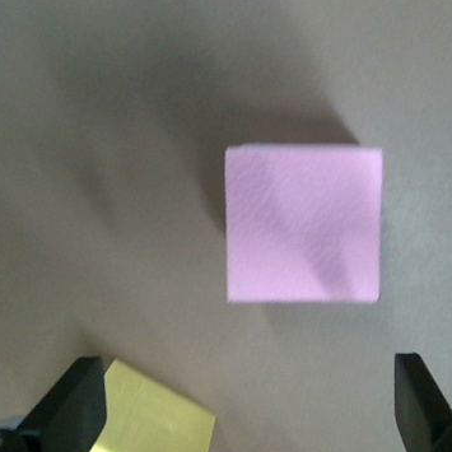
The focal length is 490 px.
### If you trim the photo inward from its left edge, which gets cut off first, the pink block at (303, 204) or the yellow block at (157, 434)?
A: the pink block B: the yellow block
B

### If you tore the picture into two strips with a vertical tear separating the yellow block at (157, 434) from the pink block at (303, 204), which strip would the pink block at (303, 204) be on, the right or left strip?
A: right B: left
A

